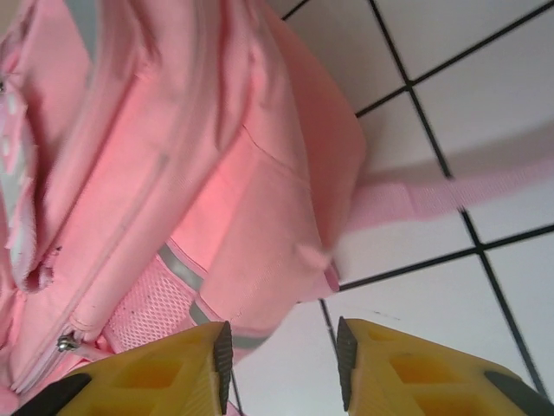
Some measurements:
So how far away from us is the spot at pixel <441, 172> in this picture, in cm? Just the number.
Answer:
18.9
What distance is there between the spot at pixel <501, 129> and the spot at pixel <441, 172>, in cm? Just the number.
Answer:
3.5
What's nearer the camera in this picture, the spot at pixel <216, 107> or the spot at pixel <247, 329>?
Answer:
spot at pixel <216, 107>
Work out whether the spot at pixel <501, 129> or the spot at pixel <389, 292> is the more distant one.
Answer:
spot at pixel <389, 292>
Give the depth of the spot at pixel <312, 250> relative to the camera. [cm] Just the number.
Answer:
15.0
